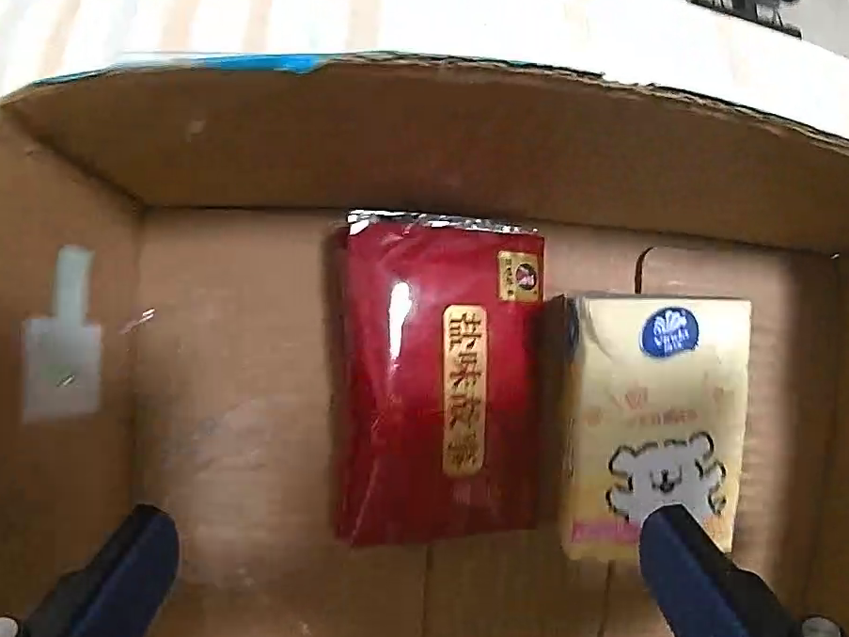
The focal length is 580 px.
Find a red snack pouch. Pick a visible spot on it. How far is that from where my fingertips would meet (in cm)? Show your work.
Where the fingertips would meet: at (404, 492), depth ≈ 13.1 cm
Red snack pouch: at (440, 380), depth ≈ 20.3 cm
Forward = object depth − fingertip depth = 20.3 − 13.1 = 7.2 cm
Right of the fingertips ≈ 1.2 cm
Down from the fingertips ≈ -2.1 cm
Total distance = √(forward² + right² + down²) = √(7.2² + 1.2² + (-2.1)²) = 7.6 cm
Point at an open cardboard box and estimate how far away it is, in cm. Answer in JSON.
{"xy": [496, 79], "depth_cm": 11.5}
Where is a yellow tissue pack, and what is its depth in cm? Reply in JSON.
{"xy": [656, 418], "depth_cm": 18.2}
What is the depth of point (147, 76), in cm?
11.1
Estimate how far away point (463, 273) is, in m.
0.204
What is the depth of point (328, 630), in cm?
22.1
